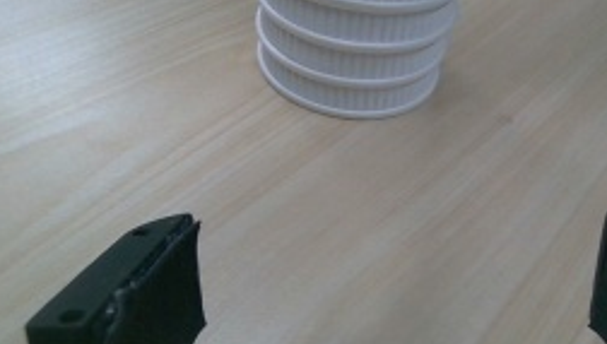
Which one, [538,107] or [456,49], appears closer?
[538,107]

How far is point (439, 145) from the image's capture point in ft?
0.65

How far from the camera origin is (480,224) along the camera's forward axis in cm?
17.2

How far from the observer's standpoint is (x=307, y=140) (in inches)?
7.72

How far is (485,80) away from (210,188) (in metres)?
0.13

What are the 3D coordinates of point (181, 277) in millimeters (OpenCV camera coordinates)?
(-21, 18, 91)

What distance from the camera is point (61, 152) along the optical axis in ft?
0.61

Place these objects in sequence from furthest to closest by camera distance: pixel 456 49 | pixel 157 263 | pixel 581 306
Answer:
pixel 456 49
pixel 581 306
pixel 157 263

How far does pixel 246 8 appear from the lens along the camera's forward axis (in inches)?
10.13

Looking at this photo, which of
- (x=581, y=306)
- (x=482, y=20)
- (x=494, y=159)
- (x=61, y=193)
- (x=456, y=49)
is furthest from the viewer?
(x=482, y=20)

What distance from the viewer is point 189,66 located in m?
0.22

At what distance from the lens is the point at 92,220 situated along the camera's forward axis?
0.17 meters

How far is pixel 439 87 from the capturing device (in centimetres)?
22.3

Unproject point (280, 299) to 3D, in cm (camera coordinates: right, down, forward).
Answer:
(-0.6, 3.7, 15.0)

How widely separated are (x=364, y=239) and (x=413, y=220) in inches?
0.75

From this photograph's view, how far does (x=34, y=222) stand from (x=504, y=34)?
0.720ft

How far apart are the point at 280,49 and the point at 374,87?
1.51 inches

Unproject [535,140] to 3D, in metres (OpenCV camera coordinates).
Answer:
(0.093, -0.013, 0.203)

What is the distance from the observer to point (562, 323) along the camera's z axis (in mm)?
147

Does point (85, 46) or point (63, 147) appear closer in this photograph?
point (63, 147)

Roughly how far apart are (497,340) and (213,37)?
0.17m
